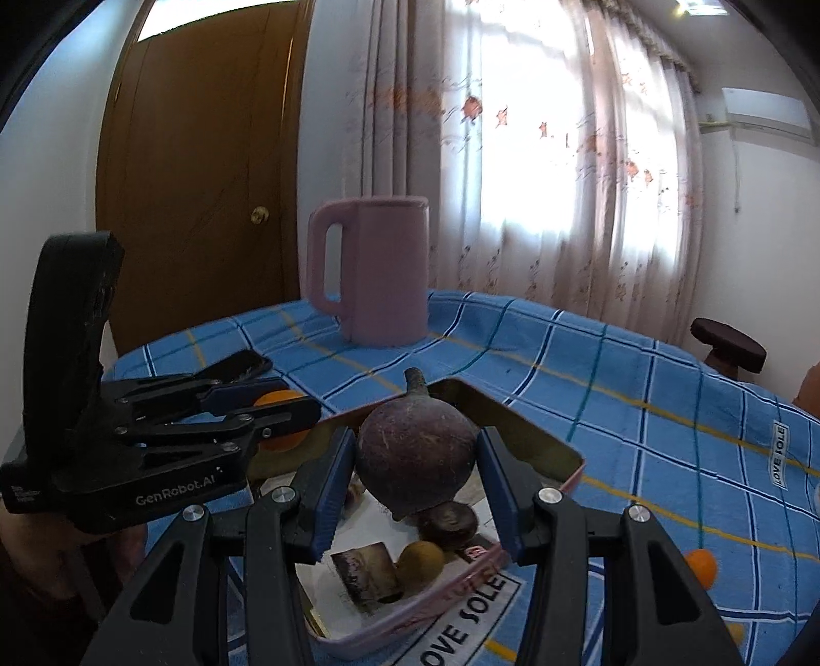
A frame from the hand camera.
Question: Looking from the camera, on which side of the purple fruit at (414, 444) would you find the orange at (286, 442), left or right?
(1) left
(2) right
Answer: (1)

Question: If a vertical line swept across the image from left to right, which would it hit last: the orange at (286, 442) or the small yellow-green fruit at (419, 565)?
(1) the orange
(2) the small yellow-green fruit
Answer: (2)

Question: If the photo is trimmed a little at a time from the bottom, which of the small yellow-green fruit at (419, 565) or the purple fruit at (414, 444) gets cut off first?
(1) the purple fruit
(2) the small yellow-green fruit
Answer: (2)

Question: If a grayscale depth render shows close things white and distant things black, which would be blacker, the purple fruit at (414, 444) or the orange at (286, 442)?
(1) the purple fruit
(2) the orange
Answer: (2)

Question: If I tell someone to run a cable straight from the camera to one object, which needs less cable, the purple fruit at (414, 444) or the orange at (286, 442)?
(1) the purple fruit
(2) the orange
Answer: (1)

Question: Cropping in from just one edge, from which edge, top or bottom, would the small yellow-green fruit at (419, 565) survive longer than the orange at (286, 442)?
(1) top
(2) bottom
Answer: (1)

